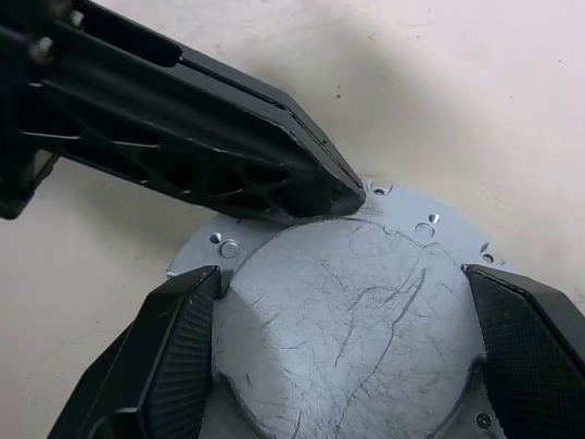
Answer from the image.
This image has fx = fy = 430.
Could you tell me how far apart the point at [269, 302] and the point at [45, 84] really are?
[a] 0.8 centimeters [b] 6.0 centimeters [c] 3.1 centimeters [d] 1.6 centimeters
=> b
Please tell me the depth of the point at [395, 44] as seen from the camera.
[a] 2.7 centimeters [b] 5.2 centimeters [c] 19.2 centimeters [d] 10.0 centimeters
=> c
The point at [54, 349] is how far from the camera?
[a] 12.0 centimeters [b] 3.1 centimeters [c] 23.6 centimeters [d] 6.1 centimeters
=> a
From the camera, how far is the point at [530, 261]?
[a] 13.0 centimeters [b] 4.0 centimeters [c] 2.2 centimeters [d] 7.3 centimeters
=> a
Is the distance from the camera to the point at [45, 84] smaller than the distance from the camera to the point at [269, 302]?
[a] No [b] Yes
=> b
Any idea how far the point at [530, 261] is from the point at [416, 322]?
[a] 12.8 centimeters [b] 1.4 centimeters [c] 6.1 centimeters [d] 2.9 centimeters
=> c
